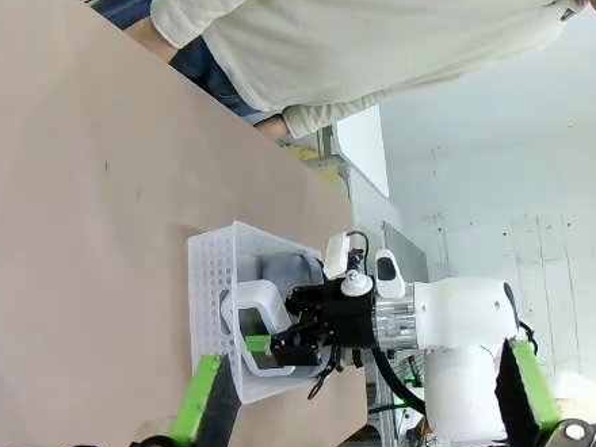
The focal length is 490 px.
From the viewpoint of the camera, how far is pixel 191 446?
10.5 cm

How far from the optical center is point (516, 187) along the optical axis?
3.306 m

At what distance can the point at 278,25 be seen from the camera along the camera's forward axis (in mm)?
660

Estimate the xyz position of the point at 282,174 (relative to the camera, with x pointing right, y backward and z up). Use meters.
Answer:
(-0.029, -0.905, 0.091)

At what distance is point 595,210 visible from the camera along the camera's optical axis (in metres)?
3.038

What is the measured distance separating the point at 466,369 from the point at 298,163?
550mm

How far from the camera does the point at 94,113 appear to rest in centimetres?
47.6

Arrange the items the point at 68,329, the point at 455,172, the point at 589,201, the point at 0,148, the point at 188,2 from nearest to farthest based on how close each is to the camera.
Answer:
the point at 0,148, the point at 68,329, the point at 188,2, the point at 589,201, the point at 455,172

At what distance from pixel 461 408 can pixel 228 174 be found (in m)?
0.465

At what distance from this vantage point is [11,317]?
0.354 meters

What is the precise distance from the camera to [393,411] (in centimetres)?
199.8

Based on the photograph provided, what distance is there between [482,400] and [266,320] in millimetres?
305

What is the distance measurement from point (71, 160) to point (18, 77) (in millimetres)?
97

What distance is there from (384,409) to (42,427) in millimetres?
1855

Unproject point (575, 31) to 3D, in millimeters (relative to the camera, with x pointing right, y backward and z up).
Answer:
(1528, -2275, 1065)

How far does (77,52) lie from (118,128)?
9.6 centimetres

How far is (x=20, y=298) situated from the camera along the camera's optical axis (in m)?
0.366

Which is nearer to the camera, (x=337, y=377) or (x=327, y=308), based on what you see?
(x=327, y=308)

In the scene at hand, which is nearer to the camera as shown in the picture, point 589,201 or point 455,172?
point 589,201

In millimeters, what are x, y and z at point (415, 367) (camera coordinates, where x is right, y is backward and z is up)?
(592, -2391, -742)

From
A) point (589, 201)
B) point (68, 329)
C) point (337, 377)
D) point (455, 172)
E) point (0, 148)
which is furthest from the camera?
point (455, 172)

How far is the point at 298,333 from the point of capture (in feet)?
2.017
